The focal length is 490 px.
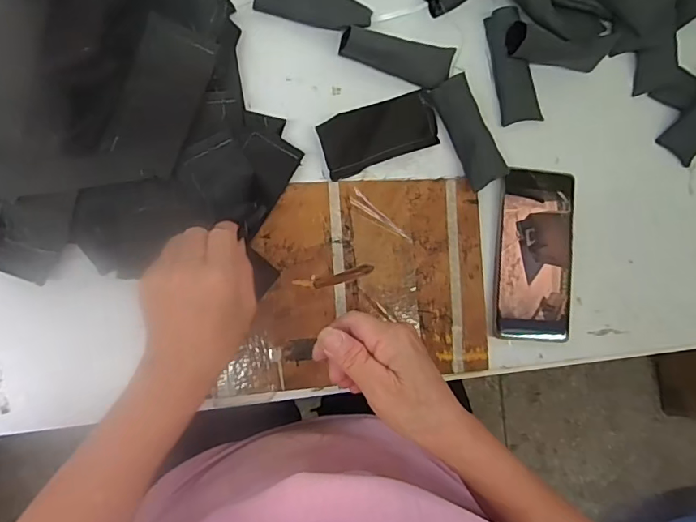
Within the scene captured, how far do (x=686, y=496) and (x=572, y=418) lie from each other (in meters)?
0.404

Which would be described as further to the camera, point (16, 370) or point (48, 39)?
point (16, 370)

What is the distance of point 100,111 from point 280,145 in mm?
139

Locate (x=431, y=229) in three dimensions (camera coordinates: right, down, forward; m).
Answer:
(0.077, -0.028, 0.443)

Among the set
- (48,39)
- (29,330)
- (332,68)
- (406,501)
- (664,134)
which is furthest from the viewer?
(664,134)

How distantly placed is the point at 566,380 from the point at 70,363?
1.218 metres

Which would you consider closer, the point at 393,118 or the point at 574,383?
the point at 393,118

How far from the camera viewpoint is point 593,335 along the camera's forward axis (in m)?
0.477

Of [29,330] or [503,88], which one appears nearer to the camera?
[29,330]

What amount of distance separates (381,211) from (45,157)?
27.2 cm

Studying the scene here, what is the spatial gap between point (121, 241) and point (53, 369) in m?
0.117

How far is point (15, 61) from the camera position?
0.355 meters

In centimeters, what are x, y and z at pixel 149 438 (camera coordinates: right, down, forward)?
(-12.6, 11.2, 30.8)

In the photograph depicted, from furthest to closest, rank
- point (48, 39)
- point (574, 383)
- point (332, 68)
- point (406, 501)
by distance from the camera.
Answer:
point (574, 383), point (332, 68), point (48, 39), point (406, 501)

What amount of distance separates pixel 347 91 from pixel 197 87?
0.438ft

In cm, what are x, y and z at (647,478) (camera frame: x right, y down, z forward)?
(80.2, 58.3, 129.9)

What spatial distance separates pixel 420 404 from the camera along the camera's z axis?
1.024ft

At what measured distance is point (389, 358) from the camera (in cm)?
31.7

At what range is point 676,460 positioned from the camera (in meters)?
1.289

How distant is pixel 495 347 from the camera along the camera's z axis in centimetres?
45.2

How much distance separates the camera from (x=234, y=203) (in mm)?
403

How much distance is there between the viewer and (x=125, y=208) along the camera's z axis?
0.388 meters

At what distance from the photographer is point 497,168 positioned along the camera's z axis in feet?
1.475
